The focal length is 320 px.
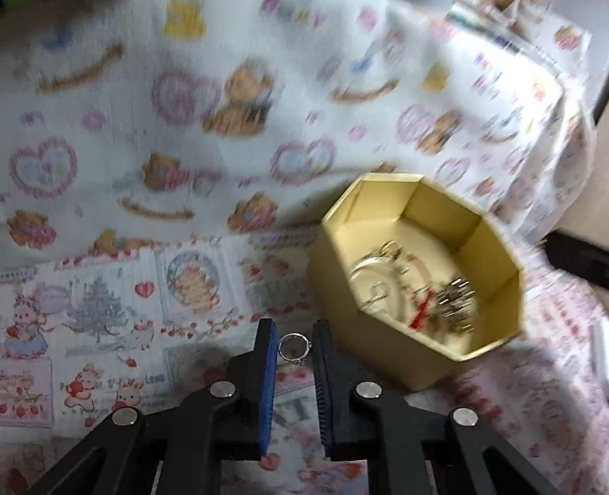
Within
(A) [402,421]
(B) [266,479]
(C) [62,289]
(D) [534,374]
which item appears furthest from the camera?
(D) [534,374]

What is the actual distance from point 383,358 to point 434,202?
0.389ft

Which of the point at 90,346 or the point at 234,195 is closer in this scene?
the point at 90,346

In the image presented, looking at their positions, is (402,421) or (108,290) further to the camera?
(108,290)

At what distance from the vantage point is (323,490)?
0.339 ft

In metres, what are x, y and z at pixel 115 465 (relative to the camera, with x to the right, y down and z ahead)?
(-0.039, 0.047, 0.047)

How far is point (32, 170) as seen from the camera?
102 mm

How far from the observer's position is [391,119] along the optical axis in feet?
0.543

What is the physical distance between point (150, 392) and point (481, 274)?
20.8 cm

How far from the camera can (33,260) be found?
5.27 inches

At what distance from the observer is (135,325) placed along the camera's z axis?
0.443 feet

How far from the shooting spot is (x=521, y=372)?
157mm

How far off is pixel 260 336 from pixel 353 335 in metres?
0.051

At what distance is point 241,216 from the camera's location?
0.180 metres

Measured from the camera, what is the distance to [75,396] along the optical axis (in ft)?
0.338

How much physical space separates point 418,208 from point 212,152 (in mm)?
145

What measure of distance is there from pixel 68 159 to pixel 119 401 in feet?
0.360

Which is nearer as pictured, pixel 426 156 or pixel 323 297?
pixel 323 297

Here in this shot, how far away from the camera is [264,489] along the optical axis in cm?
10.0

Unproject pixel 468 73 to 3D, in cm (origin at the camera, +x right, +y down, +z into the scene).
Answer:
(9.6, -10.0, 14.7)

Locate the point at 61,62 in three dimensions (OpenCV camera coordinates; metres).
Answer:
(-0.089, -0.069, 0.077)

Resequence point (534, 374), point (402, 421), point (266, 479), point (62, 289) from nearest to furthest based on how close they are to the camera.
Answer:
point (402, 421) → point (266, 479) → point (62, 289) → point (534, 374)

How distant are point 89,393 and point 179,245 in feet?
0.315
